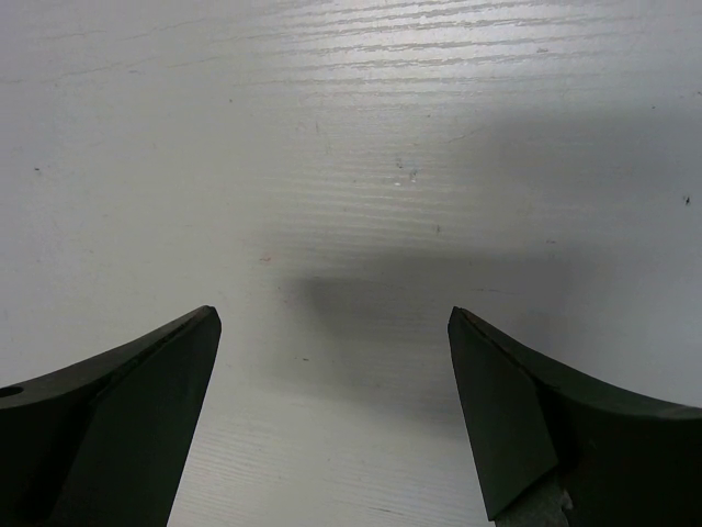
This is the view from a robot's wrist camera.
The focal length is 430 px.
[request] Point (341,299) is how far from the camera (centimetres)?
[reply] 19.0 cm
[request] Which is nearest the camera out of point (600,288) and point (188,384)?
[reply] Point (188,384)
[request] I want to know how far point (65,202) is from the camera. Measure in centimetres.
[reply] 21.6 cm
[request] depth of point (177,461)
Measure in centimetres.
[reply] 11.4 cm
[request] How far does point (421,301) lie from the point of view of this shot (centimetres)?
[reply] 18.0 cm
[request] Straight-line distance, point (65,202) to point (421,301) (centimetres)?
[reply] 18.4 cm
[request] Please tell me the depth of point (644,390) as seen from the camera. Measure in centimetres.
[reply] 16.7 cm
